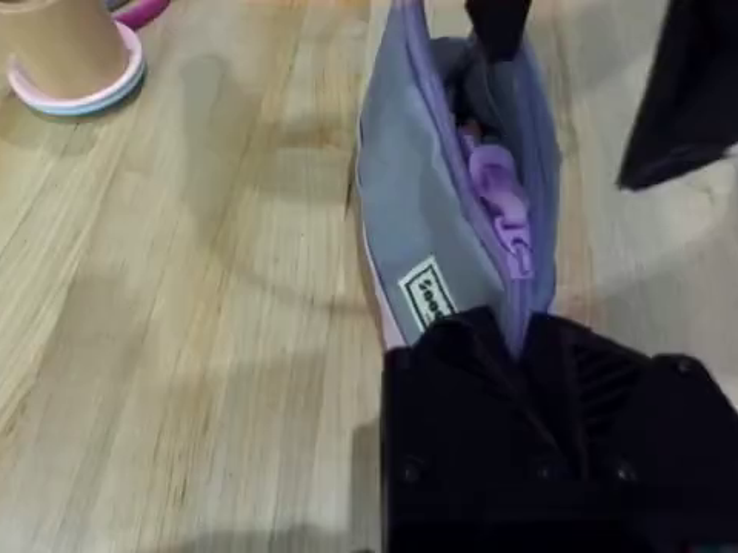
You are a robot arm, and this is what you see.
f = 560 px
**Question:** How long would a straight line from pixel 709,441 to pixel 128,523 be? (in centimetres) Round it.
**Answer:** 22 centimetres

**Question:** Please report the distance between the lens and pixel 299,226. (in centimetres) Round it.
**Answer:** 31 centimetres

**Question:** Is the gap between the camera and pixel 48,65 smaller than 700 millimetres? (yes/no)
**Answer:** yes

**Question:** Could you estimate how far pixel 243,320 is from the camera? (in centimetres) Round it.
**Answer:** 28 centimetres

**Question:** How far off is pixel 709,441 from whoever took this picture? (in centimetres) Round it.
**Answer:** 11 centimetres

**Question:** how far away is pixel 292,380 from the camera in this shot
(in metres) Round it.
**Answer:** 0.27 metres

